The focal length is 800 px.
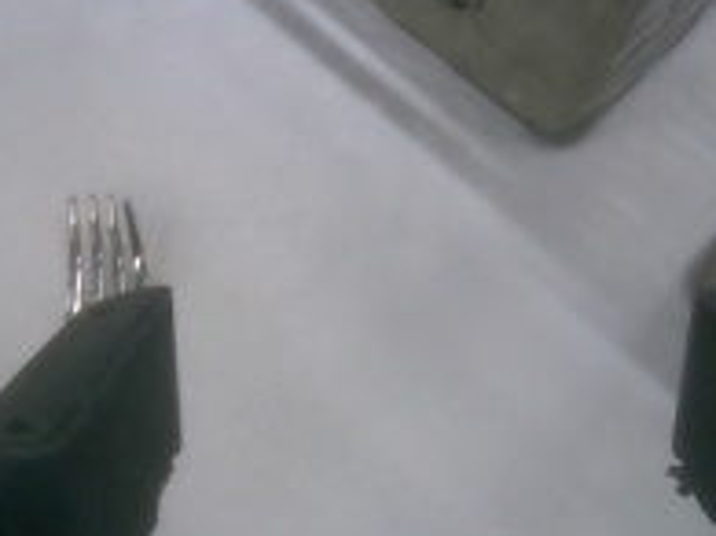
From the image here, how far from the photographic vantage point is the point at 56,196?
229 mm

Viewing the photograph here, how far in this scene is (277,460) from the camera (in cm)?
20.1

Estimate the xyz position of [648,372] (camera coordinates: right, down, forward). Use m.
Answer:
(0.074, 0.027, 0.202)

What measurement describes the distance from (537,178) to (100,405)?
0.171 m

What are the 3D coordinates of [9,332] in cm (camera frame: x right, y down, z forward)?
(-9.5, 1.8, 21.6)

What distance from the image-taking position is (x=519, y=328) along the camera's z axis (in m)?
0.208

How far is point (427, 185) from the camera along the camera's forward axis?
22.3 cm

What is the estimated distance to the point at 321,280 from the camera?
0.216 m

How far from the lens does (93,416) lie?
0.234 ft

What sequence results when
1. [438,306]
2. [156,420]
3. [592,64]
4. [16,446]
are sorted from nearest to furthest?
[16,446] → [156,420] → [592,64] → [438,306]

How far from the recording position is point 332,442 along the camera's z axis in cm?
20.1

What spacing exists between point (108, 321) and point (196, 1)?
184 mm

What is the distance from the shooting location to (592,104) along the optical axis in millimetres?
207

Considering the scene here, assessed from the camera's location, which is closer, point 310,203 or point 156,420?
point 156,420

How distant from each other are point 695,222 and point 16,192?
0.625ft

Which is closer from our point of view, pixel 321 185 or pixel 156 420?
pixel 156 420

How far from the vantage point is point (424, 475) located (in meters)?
0.198

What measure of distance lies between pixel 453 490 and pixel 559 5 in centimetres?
11.5

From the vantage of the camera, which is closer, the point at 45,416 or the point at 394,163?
the point at 45,416

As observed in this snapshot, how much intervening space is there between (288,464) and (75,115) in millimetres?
122

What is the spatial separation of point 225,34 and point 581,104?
10.9 centimetres

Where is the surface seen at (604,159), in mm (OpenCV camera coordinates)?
(68, -30, 223)

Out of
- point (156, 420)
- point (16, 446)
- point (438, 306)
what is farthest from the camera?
point (438, 306)
